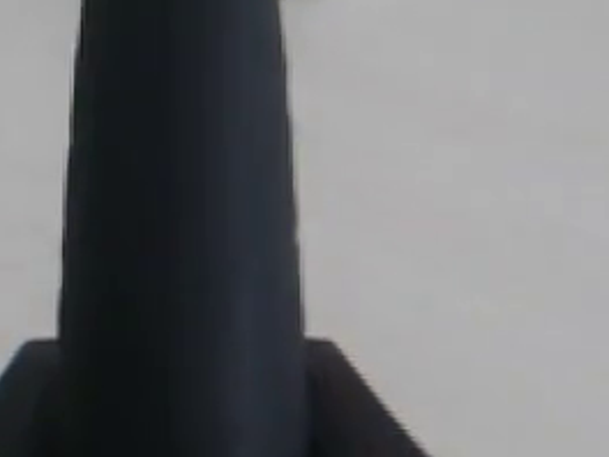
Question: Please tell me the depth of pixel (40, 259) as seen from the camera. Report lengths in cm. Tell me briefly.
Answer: 25.4cm or so.

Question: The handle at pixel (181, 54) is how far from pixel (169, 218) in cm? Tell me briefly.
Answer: 1.5cm

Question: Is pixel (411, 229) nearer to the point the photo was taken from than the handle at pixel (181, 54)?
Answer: No

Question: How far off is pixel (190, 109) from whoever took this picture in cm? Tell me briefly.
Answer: Maybe 9.5cm.

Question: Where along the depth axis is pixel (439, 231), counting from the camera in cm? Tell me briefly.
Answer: Looks like 27.7cm.

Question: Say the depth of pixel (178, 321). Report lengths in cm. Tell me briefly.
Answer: 8.8cm from the camera.

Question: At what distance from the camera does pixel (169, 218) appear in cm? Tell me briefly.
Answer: Around 9.1cm.

